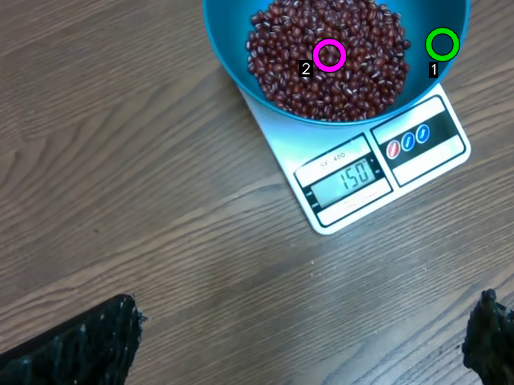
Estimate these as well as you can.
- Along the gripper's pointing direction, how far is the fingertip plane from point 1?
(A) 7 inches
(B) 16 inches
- A
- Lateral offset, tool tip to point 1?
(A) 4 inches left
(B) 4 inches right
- B
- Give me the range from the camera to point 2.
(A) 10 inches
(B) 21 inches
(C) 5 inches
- A
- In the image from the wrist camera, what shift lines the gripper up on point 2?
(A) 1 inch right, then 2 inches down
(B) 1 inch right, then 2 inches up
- B
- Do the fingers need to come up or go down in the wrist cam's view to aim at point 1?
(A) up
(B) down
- A
